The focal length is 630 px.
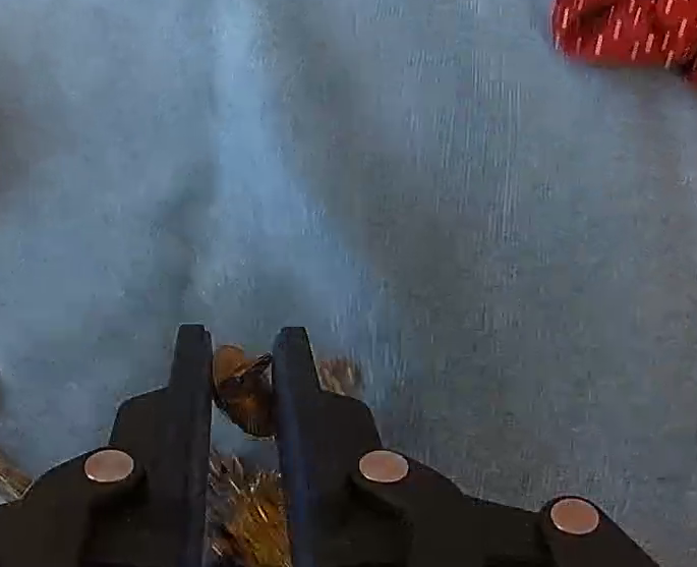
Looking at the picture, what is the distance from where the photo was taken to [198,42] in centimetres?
18.9

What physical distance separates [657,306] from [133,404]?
0.412 ft

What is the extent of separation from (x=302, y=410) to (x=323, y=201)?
3.04 inches

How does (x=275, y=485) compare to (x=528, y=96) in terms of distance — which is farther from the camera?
(x=528, y=96)

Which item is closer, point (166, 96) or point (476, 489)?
point (476, 489)

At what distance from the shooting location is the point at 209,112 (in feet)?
0.581

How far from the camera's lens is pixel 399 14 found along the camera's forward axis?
19.0 centimetres

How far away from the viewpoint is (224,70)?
0.183 metres

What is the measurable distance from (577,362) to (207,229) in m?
0.100

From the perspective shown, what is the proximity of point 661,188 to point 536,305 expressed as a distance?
5.4 centimetres

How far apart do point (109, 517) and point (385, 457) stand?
0.039m

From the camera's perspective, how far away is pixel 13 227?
163 mm

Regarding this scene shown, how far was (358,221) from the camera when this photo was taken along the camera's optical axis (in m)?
0.160

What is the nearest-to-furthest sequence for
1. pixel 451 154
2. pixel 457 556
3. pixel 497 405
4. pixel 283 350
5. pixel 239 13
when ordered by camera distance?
1. pixel 457 556
2. pixel 283 350
3. pixel 497 405
4. pixel 451 154
5. pixel 239 13

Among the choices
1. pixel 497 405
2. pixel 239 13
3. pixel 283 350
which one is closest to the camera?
pixel 283 350

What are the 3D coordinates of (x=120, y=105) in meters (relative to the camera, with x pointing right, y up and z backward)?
(-0.071, 0.055, -0.180)

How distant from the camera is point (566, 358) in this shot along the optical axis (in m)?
0.143

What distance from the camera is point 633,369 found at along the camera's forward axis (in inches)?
5.57

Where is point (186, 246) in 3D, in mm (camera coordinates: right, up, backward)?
(-42, 9, -159)

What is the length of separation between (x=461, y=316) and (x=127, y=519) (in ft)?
0.311

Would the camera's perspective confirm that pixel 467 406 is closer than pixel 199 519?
No

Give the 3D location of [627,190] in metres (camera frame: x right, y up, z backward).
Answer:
(0.079, 0.023, -0.161)

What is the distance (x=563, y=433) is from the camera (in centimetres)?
13.7
